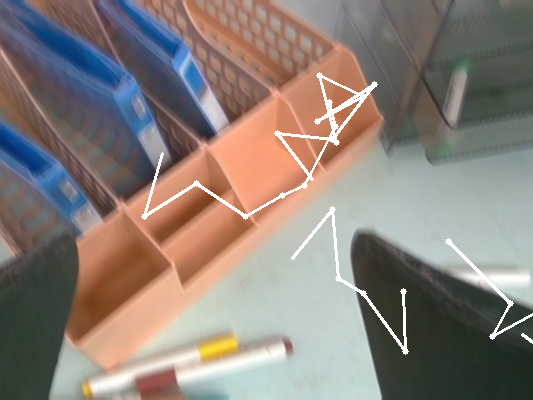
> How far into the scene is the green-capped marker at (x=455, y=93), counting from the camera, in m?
around 0.435 metres
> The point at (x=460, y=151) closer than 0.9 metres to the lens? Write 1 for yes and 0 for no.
1
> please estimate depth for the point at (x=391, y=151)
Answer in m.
around 0.487 metres
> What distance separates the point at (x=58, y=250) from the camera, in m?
around 0.129 metres
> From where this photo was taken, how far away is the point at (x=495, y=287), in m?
around 0.421 metres
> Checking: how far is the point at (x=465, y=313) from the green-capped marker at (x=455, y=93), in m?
around 0.387 metres
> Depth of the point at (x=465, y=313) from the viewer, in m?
around 0.088 metres
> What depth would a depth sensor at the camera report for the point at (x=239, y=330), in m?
around 0.394 metres
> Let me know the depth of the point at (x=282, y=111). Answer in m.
around 0.412 metres
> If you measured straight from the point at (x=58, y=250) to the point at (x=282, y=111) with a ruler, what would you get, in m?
around 0.305 metres
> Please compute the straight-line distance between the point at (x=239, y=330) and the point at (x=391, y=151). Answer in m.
around 0.230 metres
